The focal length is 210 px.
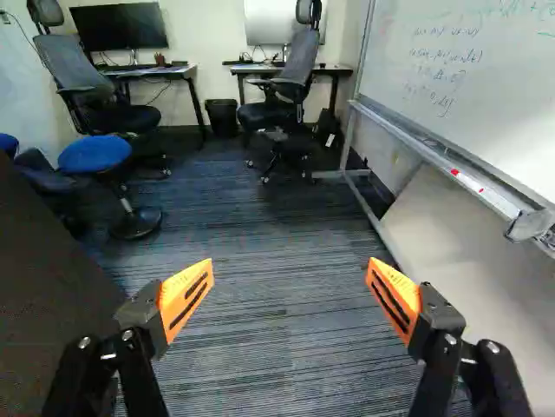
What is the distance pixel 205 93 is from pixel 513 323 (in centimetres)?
314.0

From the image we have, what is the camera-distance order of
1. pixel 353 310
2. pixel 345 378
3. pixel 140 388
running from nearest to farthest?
pixel 140 388
pixel 345 378
pixel 353 310

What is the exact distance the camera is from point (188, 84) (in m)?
2.275

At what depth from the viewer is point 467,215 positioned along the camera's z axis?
84.2 cm

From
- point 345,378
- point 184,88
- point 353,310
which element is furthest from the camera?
point 184,88

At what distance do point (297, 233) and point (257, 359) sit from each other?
74.3 cm

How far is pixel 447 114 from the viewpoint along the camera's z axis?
73.0 cm

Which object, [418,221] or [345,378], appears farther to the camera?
[418,221]

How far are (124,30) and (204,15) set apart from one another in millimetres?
793

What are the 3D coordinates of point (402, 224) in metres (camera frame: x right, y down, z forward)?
(0.696, 0.048, 1.224)

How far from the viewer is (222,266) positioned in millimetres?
1192

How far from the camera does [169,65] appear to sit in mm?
2206

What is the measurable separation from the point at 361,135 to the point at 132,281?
2137 millimetres

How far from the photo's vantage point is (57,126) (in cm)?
189.3

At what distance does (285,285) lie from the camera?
43.47 inches

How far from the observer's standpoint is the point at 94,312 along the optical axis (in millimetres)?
765

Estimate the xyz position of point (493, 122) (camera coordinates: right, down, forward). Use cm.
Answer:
(59.2, -26.5, 57.2)

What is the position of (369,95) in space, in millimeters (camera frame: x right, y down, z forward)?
(519, -742, 1265)

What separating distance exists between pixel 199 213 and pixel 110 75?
157.0 centimetres

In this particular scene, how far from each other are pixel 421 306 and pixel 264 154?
7.584ft

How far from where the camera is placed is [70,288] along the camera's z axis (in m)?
0.678

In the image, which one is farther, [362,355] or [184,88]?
[184,88]
